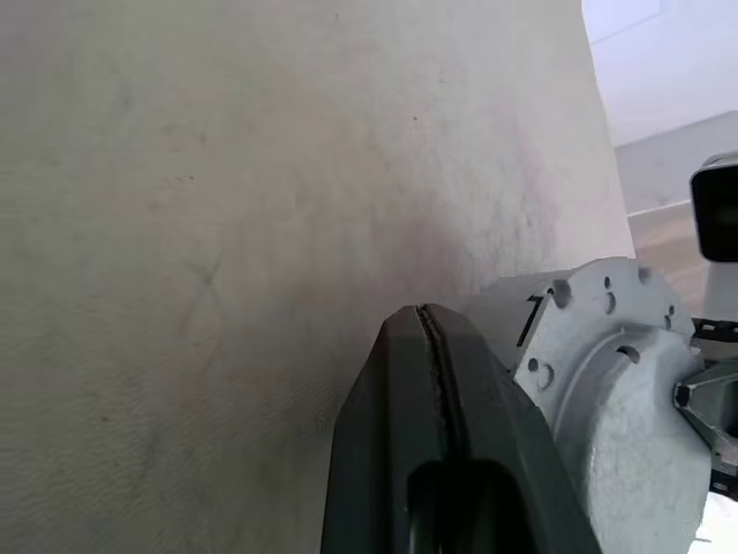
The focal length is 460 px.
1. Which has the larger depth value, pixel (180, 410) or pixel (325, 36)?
pixel (325, 36)
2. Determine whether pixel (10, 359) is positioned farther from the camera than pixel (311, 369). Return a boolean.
false
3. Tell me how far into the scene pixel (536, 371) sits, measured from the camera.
8.7 cm
